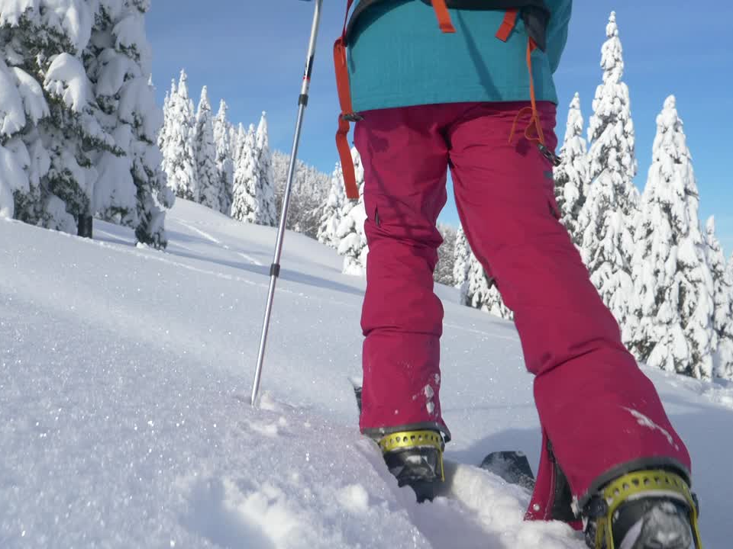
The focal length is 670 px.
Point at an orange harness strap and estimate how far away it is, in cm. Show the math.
Location: (532, 107)
Edges: (529, 38), (541, 150)
Apparent size = sqrt((541 - 529)**2 + (150 - 38)**2) = 113 px
Real size ~ 21.0 cm
Distance from the camera = focal length * real size / apparent size = 670 * 21.0 / 113 = 124.5 cm
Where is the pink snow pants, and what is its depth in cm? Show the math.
Location: (524, 275)
Edges: (386, 111), (609, 478)
Apparent size = sqrt((609 - 386)**2 + (478 - 111)**2) = 429 px
Real size ~ 79.8 cm
Distance from the camera = focal length * real size / apparent size = 670 * 79.8 / 429 = 124.6 cm
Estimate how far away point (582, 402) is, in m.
1.039
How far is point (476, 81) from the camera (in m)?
1.291
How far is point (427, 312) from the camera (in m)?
1.424
